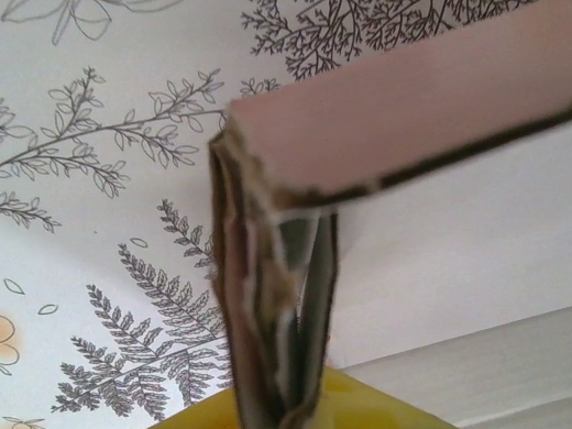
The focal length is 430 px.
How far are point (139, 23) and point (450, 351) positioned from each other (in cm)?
15.2

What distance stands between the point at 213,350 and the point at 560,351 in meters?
0.14

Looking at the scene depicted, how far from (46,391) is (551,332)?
0.628ft

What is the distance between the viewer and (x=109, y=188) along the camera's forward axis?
4.98 inches

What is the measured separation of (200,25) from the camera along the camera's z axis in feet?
0.37

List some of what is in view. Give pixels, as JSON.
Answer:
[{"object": "paper box", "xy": [431, 89]}]

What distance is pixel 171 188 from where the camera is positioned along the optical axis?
128mm

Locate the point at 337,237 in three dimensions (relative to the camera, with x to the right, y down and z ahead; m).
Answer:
(0.016, 0.007, 0.135)

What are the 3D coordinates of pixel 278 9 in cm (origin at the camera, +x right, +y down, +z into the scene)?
(-0.2, -5.4, 11.4)

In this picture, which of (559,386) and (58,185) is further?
(559,386)

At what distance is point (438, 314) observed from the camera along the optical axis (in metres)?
0.15

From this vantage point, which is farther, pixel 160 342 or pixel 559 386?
pixel 559 386

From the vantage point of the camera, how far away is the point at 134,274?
13.6cm

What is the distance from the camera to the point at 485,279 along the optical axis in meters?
0.15

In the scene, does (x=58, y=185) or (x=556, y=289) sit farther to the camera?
(x=556, y=289)

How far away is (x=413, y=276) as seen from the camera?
0.481 feet

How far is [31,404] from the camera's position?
0.491ft
